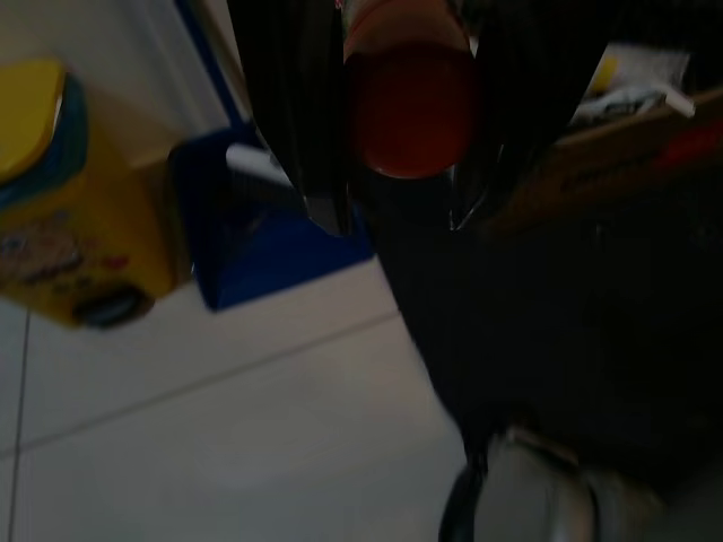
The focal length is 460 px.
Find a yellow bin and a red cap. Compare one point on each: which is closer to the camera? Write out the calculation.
Yellow bin: pixel (84, 251), depth: about 51.4 cm
Red cap: pixel (412, 90), depth: about 7.3 cm
Depths: 7.3 < 51.4
Closer: red cap
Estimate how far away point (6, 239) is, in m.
0.454
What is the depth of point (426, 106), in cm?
7.4
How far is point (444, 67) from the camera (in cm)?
7.3
